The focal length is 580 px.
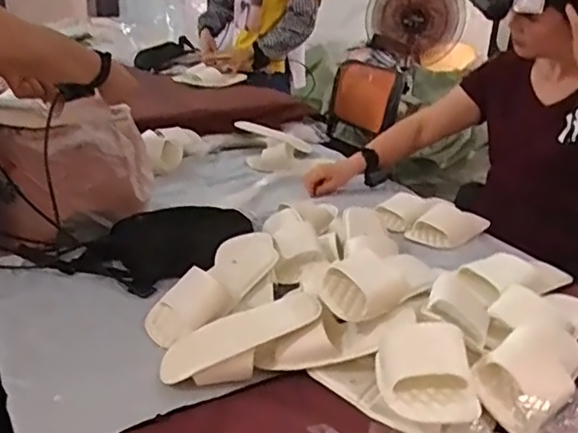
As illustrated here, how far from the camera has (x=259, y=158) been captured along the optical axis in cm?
161.9

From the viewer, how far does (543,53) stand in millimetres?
1259

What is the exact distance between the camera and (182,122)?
5.495ft

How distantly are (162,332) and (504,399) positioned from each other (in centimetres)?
47.5

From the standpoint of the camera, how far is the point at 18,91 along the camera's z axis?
3.650 ft

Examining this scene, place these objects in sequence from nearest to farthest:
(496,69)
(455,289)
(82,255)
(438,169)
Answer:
(455,289), (82,255), (496,69), (438,169)

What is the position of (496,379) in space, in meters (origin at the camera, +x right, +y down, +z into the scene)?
(0.259, 0.203, 0.728)

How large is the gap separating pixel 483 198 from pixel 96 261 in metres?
1.043

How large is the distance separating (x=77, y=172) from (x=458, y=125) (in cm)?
101.8

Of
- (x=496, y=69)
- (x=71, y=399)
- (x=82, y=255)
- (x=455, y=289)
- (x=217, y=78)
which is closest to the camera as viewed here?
(x=71, y=399)

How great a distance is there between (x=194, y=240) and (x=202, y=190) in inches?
15.77

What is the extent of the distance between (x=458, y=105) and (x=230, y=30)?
113.1cm

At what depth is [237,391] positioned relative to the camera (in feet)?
2.511

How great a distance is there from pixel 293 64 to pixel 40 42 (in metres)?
1.361

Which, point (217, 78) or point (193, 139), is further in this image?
point (217, 78)

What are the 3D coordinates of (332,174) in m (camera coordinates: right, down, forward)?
(0.109, -0.107, 1.475)

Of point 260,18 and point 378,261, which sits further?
point 260,18

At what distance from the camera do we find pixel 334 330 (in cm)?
82.1

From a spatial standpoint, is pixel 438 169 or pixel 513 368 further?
pixel 438 169

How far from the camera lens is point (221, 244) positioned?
1.038 m

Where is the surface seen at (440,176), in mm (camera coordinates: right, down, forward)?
(637, -167, 2464)

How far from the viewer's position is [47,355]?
82.6 centimetres

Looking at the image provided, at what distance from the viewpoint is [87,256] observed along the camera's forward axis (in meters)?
1.047
